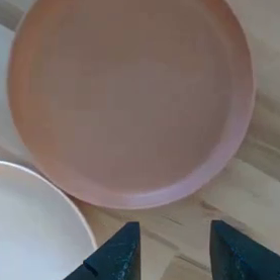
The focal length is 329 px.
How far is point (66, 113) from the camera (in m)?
0.27
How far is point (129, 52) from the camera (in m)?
0.26
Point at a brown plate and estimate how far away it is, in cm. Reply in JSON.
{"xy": [132, 98], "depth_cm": 26.7}
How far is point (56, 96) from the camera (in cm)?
27.0
